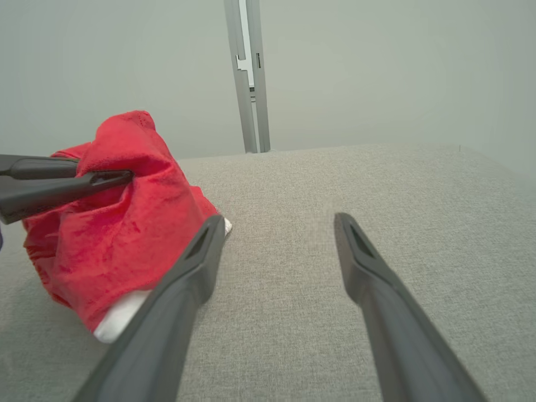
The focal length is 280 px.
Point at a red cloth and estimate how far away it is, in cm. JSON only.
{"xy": [104, 244], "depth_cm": 18.2}
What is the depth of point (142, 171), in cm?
20.5
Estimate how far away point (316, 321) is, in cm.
21.1
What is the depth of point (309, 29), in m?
0.659
